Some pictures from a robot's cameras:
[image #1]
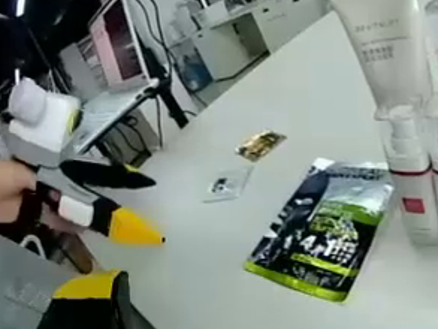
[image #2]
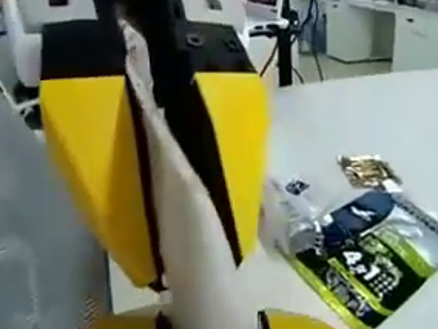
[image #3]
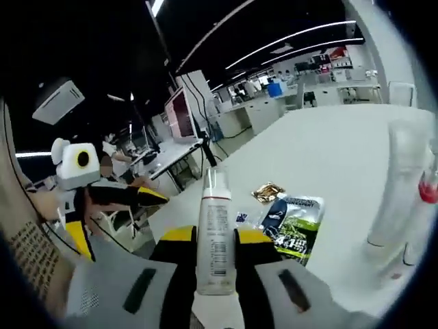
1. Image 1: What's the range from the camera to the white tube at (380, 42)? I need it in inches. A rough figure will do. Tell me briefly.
I'd estimate 7 inches.
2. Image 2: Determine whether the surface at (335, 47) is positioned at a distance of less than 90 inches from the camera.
No
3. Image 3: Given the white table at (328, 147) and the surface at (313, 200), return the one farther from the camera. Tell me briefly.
I'd go with the white table at (328, 147).
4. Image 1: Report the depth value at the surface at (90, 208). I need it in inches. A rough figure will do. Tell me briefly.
About 10 inches from the camera.
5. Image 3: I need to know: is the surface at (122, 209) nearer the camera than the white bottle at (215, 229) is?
No
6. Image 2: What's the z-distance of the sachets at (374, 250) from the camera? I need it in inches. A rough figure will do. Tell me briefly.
The camera is 10 inches from the sachets at (374, 250).
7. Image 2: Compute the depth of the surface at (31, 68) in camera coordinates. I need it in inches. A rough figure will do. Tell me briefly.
It's 3 inches away.
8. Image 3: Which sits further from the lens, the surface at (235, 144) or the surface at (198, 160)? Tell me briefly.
I think the surface at (235, 144).
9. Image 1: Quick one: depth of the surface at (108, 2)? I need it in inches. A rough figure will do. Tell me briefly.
27 inches, roughly.
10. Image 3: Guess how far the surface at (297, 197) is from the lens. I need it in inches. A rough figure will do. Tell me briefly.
11 inches.
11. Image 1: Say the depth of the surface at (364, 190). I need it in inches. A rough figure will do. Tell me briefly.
That's 11 inches.
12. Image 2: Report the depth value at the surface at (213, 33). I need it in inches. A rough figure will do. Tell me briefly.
Roughly 4 inches.
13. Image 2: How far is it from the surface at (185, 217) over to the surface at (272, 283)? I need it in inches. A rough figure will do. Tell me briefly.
Straight line: 8 inches.
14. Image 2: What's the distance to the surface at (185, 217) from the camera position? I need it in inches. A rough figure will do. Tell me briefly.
I'd say 3 inches.
